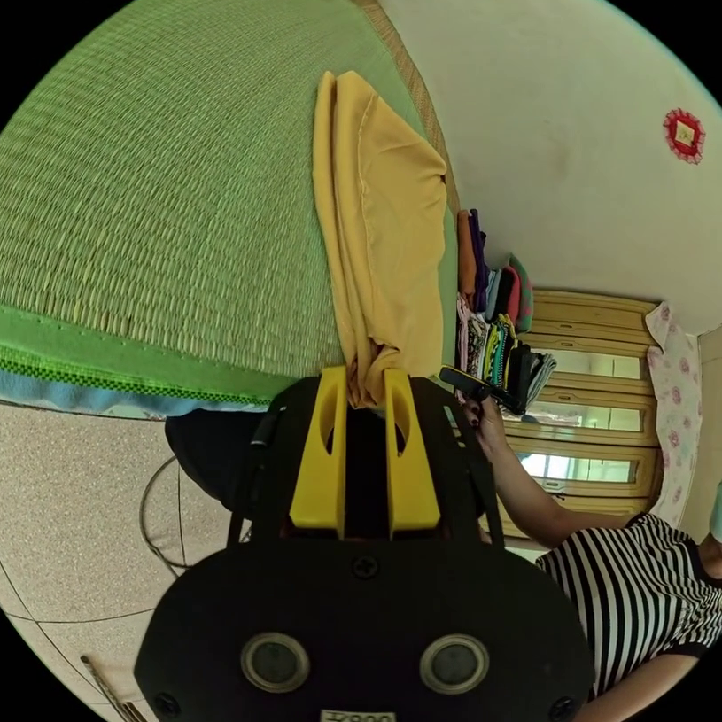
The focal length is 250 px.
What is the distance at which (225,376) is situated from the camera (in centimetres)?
14.3

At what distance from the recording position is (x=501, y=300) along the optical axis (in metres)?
1.590

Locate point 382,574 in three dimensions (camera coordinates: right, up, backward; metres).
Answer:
(0.005, -0.048, -0.043)

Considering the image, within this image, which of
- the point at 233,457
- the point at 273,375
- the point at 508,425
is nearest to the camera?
the point at 273,375

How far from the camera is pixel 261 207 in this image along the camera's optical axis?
16.3cm

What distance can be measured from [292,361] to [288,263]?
8.3 centimetres

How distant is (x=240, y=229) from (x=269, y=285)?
1.88 inches

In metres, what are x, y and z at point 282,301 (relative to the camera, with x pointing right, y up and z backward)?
(-0.063, 0.048, -0.192)

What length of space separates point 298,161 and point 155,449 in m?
0.831

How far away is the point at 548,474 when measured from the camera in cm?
159.7

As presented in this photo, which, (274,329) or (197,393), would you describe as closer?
(197,393)

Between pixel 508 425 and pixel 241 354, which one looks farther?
pixel 508 425

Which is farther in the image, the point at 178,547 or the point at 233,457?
the point at 178,547

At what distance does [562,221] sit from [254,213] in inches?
73.56

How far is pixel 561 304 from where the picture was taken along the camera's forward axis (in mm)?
1764

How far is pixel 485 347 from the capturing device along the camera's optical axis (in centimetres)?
112.5

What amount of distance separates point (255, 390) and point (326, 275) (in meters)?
0.136

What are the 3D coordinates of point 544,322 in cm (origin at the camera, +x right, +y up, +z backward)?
(160.4, 35.9, -182.2)

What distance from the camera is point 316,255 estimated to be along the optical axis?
229 mm

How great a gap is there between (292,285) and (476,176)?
150.2 centimetres

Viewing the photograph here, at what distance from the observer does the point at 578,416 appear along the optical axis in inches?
60.91

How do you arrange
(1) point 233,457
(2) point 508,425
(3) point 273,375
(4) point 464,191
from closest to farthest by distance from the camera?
1. (3) point 273,375
2. (1) point 233,457
3. (4) point 464,191
4. (2) point 508,425

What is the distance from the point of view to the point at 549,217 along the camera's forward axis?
1.160m
